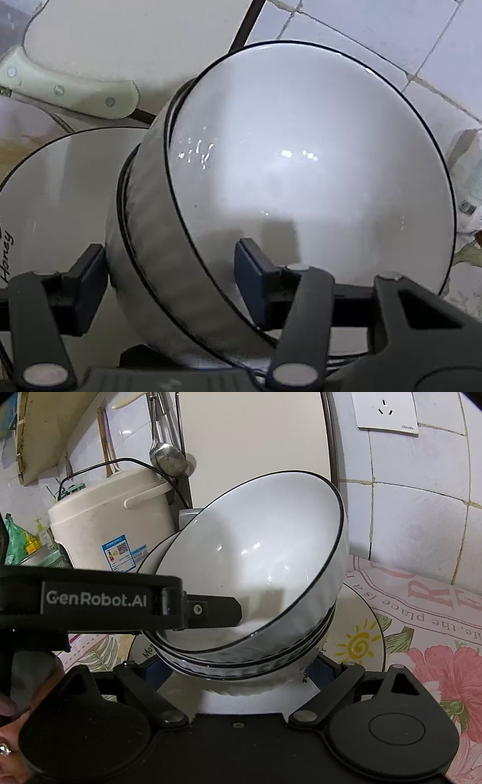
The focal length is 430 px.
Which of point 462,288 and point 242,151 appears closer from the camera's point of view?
point 242,151

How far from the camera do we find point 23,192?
17.8 cm

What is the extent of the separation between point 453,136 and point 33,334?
522 mm

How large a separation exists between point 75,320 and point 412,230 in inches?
5.61

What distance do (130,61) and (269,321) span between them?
26.7cm

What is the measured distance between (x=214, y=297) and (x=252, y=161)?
8.9 cm

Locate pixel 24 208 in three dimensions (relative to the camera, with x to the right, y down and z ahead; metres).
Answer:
(-0.098, 0.007, 0.177)

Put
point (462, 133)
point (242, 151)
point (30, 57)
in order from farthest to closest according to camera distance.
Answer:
point (462, 133)
point (30, 57)
point (242, 151)

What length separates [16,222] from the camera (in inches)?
6.64

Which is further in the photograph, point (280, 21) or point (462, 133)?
point (462, 133)

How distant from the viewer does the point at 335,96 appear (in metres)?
0.18

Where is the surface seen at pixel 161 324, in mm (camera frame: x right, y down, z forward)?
(-23, 39, 125)

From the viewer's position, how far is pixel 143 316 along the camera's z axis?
0.13m

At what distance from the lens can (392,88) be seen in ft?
0.57

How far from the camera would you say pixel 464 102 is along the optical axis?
45.1cm

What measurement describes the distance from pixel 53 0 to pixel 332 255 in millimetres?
271

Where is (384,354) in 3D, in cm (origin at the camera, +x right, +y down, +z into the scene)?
(2.6, 2.8, 6.9)

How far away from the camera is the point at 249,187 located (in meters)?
0.19

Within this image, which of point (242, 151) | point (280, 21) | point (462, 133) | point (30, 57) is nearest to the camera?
point (242, 151)

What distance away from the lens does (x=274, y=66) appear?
168mm

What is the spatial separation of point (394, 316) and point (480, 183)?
0.48m

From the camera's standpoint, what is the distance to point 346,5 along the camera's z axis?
36.5 cm

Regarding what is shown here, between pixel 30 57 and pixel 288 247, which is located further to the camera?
pixel 30 57
